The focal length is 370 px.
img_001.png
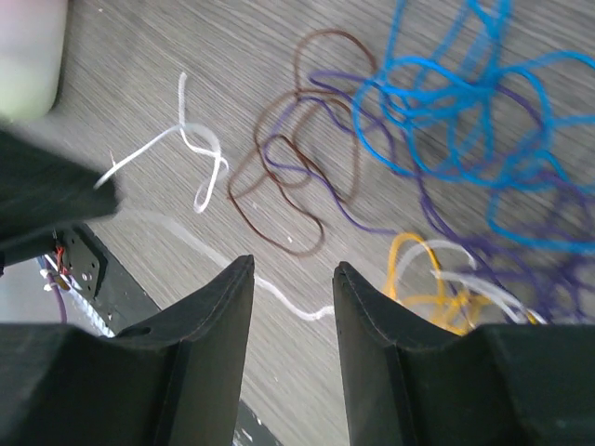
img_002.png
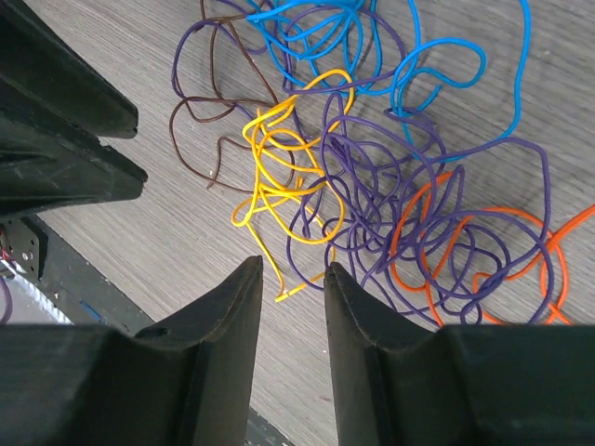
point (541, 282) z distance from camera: 170 mm
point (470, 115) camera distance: 162 mm
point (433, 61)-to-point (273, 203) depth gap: 67 mm
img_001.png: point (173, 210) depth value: 304 mm
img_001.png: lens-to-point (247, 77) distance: 226 mm
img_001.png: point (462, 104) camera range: 165 mm
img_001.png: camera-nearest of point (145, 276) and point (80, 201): point (80, 201)
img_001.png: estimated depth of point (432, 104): 172 mm
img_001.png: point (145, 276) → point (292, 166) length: 216 mm
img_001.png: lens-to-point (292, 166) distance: 226 mm
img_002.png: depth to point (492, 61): 152 mm
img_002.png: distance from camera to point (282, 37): 191 mm
